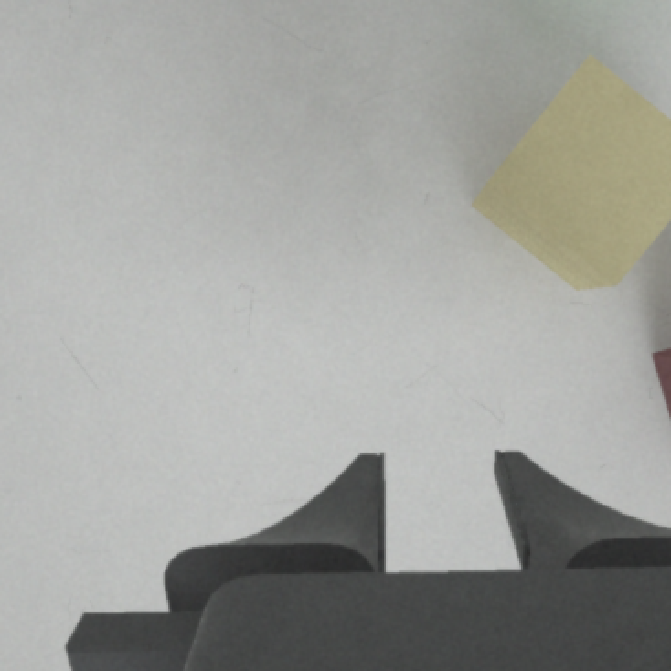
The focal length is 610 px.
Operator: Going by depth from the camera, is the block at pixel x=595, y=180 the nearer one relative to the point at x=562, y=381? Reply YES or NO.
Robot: YES.
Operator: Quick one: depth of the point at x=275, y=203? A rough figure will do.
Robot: 15 cm.
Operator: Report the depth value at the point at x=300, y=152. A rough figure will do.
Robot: 15 cm.
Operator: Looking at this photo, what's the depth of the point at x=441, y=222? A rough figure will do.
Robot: 15 cm.
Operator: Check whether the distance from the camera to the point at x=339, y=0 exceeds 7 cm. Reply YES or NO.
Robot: YES.
